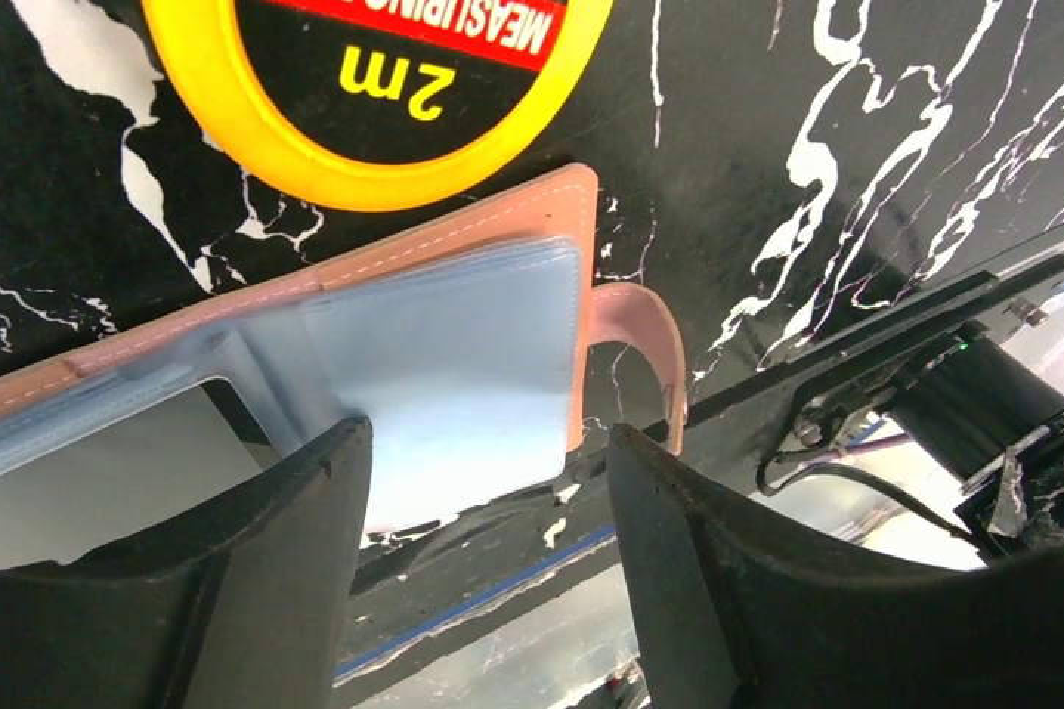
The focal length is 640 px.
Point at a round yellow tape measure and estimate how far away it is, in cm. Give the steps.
Location: (370, 99)
Opposite edges: (188, 105), (560, 105)
Size in pixels = 560 - 188 = 372 px
True size ≈ 4.8 cm
Distance from the camera = focal length × true size / size in pixels = 640 × 4.8 / 372 = 8.3 cm
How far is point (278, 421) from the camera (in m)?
0.13
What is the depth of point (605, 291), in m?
0.16
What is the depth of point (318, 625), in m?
0.11
